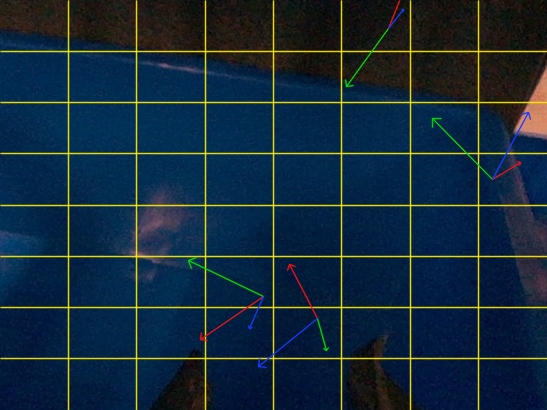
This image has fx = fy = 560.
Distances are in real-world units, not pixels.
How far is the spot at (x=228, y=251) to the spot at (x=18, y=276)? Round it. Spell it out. Sixteen centimetres
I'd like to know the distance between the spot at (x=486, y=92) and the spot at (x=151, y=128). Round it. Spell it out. Twenty centimetres
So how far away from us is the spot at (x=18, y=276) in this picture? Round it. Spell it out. Forty centimetres
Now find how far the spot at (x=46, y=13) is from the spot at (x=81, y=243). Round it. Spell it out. Seventeen centimetres
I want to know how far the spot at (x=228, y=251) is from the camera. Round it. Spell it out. Forty-one centimetres
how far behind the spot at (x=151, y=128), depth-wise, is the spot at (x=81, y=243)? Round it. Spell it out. Seven centimetres
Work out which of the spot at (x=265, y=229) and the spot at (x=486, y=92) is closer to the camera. The spot at (x=486, y=92)
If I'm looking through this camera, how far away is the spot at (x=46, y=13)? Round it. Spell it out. Thirty-five centimetres
